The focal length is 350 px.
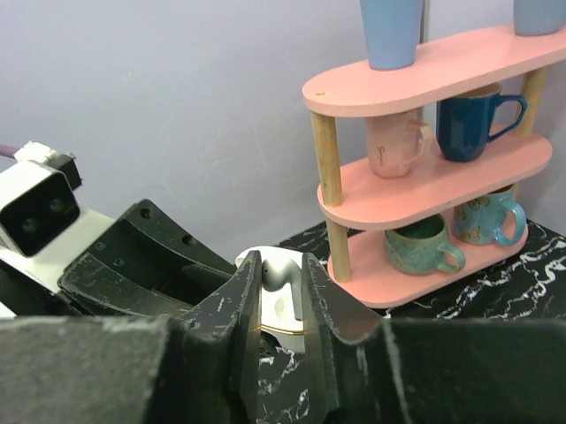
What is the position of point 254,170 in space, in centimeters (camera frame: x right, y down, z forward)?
(-6.6, -9.4, 71.2)

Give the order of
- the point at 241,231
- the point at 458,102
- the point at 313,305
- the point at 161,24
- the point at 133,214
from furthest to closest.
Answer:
the point at 241,231
the point at 161,24
the point at 458,102
the point at 133,214
the point at 313,305

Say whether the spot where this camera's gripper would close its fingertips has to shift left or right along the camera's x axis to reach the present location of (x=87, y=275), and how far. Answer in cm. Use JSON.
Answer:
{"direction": "left", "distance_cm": 10.8}

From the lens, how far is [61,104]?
1.717ft

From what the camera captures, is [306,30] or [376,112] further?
[306,30]

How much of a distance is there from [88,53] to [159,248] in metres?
0.445

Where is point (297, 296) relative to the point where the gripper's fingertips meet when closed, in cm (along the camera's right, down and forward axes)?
(0.7, 1.5, 0.1)

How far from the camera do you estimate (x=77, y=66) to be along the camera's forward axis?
1.677ft

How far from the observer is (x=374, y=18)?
0.426 metres

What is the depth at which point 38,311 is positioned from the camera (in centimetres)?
24.5

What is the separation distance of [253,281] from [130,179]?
57.7cm

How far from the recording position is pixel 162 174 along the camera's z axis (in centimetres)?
63.5

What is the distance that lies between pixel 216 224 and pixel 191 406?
69.6cm

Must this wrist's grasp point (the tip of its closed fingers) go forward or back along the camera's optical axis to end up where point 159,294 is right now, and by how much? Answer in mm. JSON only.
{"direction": "forward", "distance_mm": 48}

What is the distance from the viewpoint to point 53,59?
49.6 cm

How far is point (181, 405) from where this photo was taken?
4.4cm

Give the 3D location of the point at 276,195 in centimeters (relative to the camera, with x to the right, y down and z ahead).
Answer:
(-2.2, -4.4, 76.4)

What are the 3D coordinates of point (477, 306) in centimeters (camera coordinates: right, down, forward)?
(31.0, 14.7, 55.9)

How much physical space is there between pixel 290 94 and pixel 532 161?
0.425m

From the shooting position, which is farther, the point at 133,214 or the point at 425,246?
the point at 425,246

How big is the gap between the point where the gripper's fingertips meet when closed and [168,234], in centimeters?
10.5

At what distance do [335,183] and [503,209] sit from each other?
30.4 centimetres

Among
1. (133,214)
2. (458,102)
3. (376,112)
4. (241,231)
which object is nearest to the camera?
(133,214)

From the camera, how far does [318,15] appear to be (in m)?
0.627

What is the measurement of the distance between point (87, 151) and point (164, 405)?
0.626 metres

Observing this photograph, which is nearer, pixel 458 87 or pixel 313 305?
pixel 313 305

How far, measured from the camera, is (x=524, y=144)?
1.833ft
